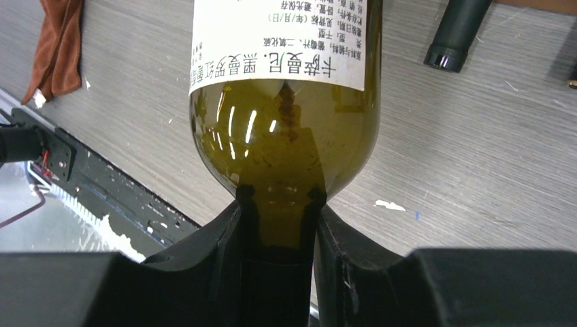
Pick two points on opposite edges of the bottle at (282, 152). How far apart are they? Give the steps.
Physical size: about 6.3 cm
Opposite edges: (198, 150), (369, 155)
Size in pixels = sqrt((369 - 198)^2 + (155 - 150)^2) = 171 px
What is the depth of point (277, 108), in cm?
8.9
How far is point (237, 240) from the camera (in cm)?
10.6
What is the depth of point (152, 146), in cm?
43.4
